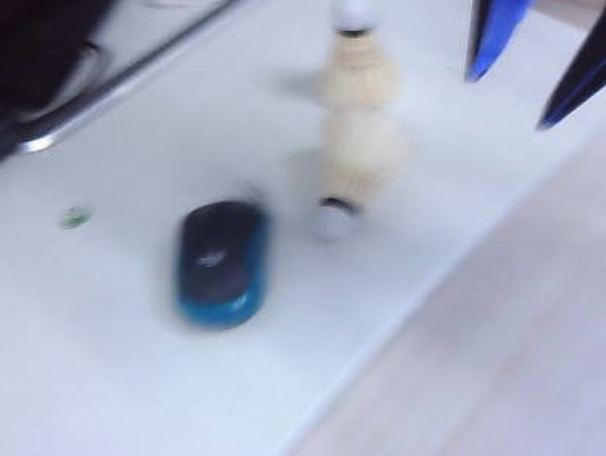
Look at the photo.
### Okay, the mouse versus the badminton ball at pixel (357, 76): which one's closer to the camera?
The mouse is in front.

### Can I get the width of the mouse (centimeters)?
It's about 5.3 cm across.

